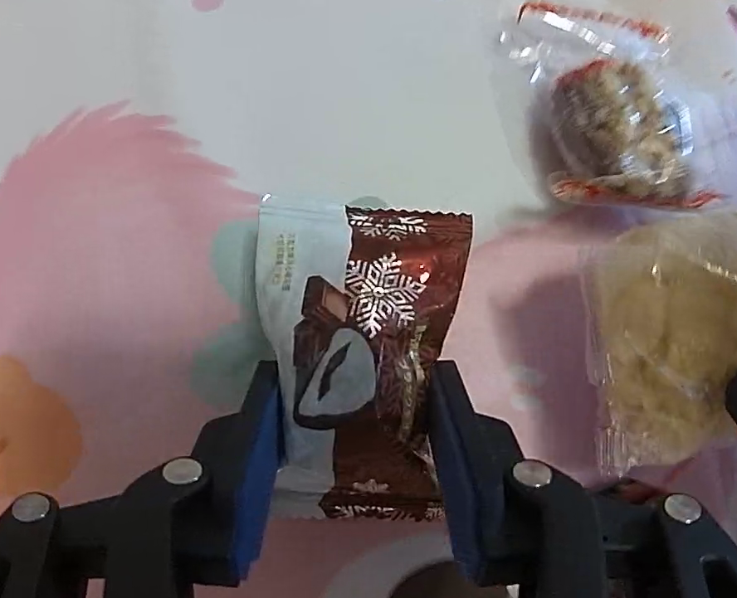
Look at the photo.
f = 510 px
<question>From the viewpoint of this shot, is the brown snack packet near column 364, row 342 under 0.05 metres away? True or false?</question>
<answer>false</answer>
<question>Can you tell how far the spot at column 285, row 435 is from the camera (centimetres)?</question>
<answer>Its depth is about 11.1 centimetres.</answer>
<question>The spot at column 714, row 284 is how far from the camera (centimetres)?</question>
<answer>Maybe 10.5 centimetres.</answer>
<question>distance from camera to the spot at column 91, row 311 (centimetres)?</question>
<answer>Depth: 14.8 centimetres.</answer>
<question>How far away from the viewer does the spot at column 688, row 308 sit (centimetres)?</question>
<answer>The spot at column 688, row 308 sits about 10.5 centimetres away.</answer>
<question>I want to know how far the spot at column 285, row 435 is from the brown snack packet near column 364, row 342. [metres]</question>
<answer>Estimated: 0.027 metres.</answer>
